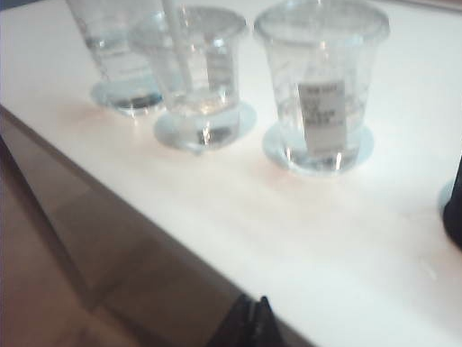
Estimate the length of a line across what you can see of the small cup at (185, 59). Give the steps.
True size: about 12.5 cm
Endpoints: (179, 146), (189, 7)
Apparent size = sqrt((189 - 179)^2 + (146 - 7)^2) = 139 px
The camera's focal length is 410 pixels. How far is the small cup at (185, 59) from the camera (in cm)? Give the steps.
Distance from the camera = focal length * true size / apparent size = 410 * 12.5 / 139 = 36.9 cm
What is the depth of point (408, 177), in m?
0.331
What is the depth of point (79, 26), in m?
0.387
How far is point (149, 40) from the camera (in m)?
0.324
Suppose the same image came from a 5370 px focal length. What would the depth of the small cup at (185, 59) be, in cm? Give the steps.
Distance from the camera = focal length * true size / apparent size = 5370 * 12.5 / 139 = 482.9 cm
